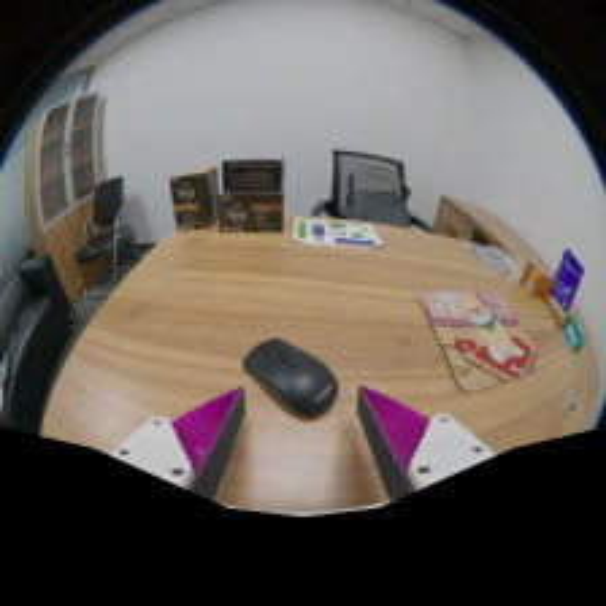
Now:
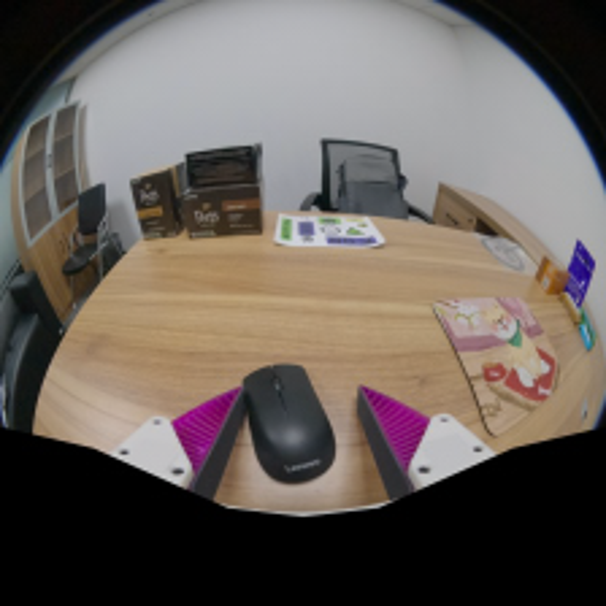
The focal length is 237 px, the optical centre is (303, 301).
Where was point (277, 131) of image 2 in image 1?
[292, 139]
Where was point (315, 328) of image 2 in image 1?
[324, 301]
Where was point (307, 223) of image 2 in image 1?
[319, 226]
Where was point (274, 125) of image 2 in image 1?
[289, 134]
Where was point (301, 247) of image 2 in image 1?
[314, 244]
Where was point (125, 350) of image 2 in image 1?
[171, 312]
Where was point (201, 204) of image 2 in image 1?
[233, 204]
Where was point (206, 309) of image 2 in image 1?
[241, 285]
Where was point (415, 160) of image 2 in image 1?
[420, 173]
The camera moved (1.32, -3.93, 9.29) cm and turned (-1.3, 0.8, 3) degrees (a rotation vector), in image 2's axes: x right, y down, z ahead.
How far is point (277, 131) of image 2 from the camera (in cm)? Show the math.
Same point in image 1: (292, 139)
Lens distortion: too large to triangulate
Depth by eye ≈ 120.4 cm
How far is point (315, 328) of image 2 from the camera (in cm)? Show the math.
Same point in image 1: (324, 301)
Lens distortion: small
Without the rotation = (324, 301) rotated by (1.3, -0.8, -3) degrees = (321, 295)
Parallax in y = 295 − 328 = -33 px
Pixels from centre = 295 − 301 = -6 px
Depth = (focal length × move down − pixels from centre × move ahead) ÷ parallax = (237 × (-3.93) − (-6) × 9.29) ÷ (-33) = (-931.41 − (-55.74)) ÷ (-33) = -875.67 ÷ (-33) = 26.5 cm
